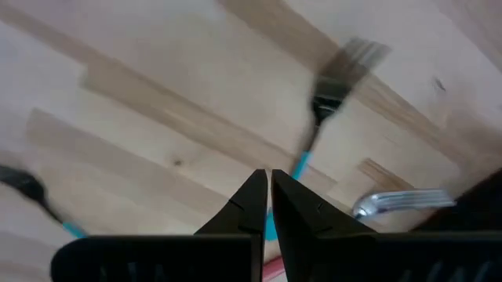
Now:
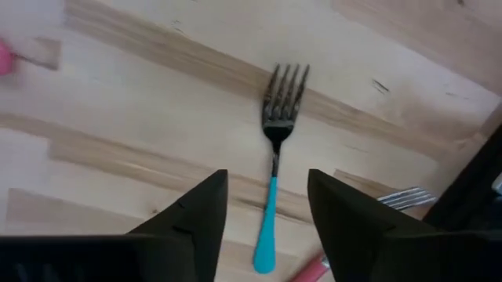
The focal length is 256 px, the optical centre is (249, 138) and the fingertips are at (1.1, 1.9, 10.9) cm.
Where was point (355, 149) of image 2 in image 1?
[393, 142]
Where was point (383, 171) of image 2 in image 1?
[410, 168]
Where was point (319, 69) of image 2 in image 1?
[389, 54]
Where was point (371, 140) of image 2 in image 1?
[411, 137]
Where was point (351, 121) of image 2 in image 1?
[399, 114]
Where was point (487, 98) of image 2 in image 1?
out of view
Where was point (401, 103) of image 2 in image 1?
[453, 107]
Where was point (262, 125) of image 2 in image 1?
[311, 96]
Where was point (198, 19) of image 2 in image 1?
out of view
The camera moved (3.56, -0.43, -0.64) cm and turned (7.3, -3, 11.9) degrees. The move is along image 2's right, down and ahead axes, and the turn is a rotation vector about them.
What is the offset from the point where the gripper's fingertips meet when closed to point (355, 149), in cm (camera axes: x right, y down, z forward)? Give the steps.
Same point in image 1: (393, 142)
Lens distortion: small
With the camera's turn undone = (393, 142) rotated by (-7.3, 3, -11.9) degrees = (413, 143)
Parallax in x = 413 - 355 = 58 px
Pixels from centre = 413 - 249 = 164 px
Depth = (focal length * move right - pixels from centre * move ahead) / parallax = (256 * 3.56 - 164 * (-0.64)) / 58 = (911.36 - (-104.96)) / 58 = 1016.32 / 58 = 17.5 cm
Right of the camera = (x - centre x) * depth / focal length = (355 - 249) * 17.5 / 256 = 7.2 cm
Down from the camera = (y - centre y) * depth / focal length = (149 - 138) * 17.5 / 256 = 0.8 cm
From the fingertips = (right, down, depth) - fingertips = (7.2, 0.8, 17.5) - (1.1, 1.9, 10.9) = (6.1, -1.1, 6.6) cm
Between the fingers? no
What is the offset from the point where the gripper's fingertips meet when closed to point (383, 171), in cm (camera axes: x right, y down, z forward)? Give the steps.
Same point in image 1: (410, 168)
Lens distortion: small
With the camera's turn undone = (410, 168) rotated by (-7.3, 3, -11.9) degrees = (438, 166)
Parallax in x = 438 - 383 = 55 px
Pixels from centre = 438 - 249 = 189 px
Depth = (focal length * move right - pixels from centre * move ahead) / parallax = (256 * 3.56 - 189 * (-0.64)) / 55 = (911.36 - (-120.96)) / 55 = 1032.32 / 55 = 18.8 cm
Right of the camera = (x - centre x) * depth / focal length = (383 - 249) * 18.8 / 256 = 9.8 cm
Down from the camera = (y - centre y) * depth / focal length = (171 - 138) * 18.8 / 256 = 2.4 cm
From the fingertips = (right, down, depth) - fingertips = (9.8, 2.4, 18.8) - (1.1, 1.9, 10.9) = (8.7, 0.5, 7.9) cm
Between the fingers? no
